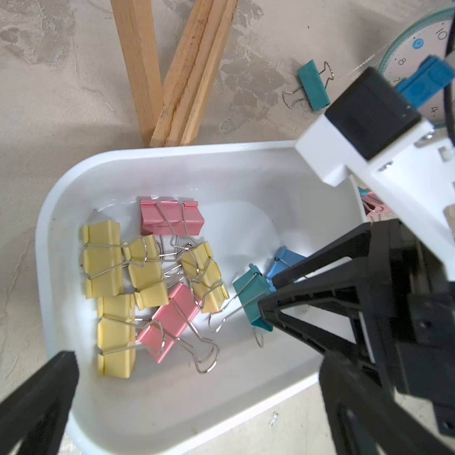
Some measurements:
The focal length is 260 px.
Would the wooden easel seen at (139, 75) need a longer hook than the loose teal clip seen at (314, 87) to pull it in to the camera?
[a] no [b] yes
[a] no
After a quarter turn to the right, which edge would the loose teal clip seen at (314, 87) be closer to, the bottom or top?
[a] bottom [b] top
[a] bottom
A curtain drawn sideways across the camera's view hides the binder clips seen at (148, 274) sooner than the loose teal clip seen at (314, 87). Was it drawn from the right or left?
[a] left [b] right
[a] left
